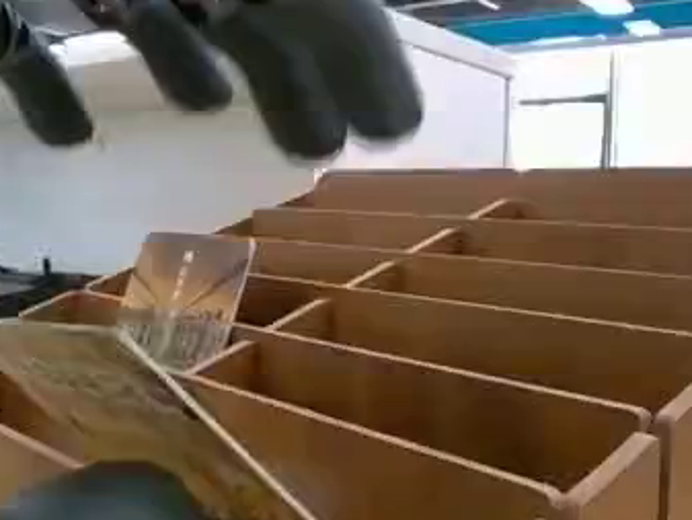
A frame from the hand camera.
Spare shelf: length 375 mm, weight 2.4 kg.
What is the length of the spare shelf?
The spare shelf is 375 mm long.
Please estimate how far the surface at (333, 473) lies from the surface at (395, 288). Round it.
Approximately 3 inches.
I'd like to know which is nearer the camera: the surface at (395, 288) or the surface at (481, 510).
The surface at (481, 510) is closest.
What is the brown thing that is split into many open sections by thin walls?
It is a rack or organizer with rows of compartments.
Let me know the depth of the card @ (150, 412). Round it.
Maybe 4 inches.
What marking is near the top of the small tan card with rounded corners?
It has a short vertical line of small, pale writing-like marks.
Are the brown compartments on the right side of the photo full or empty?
They look empty.
